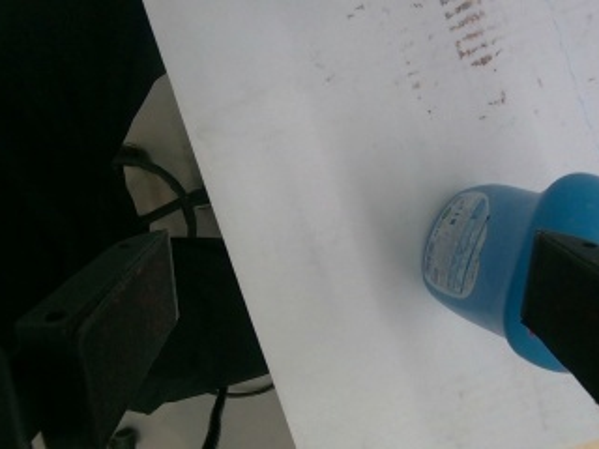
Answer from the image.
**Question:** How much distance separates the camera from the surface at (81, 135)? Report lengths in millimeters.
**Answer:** 427 mm from the camera.

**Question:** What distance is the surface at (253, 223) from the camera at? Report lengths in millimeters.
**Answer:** I'd estimate 330 mm.

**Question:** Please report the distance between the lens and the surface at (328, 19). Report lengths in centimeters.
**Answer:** The surface at (328, 19) sits about 32.1 cm away.

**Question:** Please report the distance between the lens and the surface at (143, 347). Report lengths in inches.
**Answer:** Approximately 3.2 in.

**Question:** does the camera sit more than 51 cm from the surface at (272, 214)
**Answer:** no

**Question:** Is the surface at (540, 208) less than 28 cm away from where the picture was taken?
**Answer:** yes

